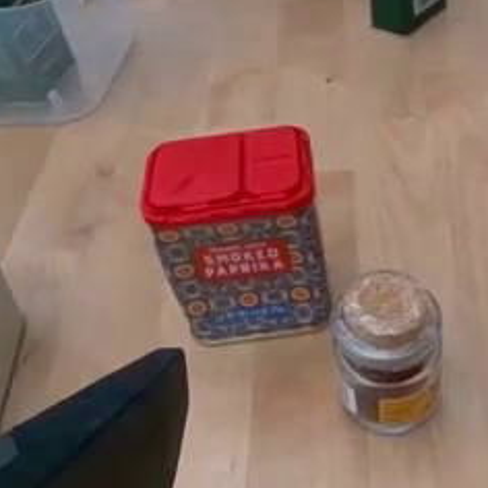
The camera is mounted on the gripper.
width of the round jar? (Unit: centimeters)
3.6 centimetres
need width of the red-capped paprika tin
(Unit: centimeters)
6.2 centimetres
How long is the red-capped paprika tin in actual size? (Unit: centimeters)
8.9 centimetres
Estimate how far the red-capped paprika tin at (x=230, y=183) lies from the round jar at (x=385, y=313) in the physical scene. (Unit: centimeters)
7.6 centimetres
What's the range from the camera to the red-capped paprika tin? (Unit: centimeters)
24.9 centimetres
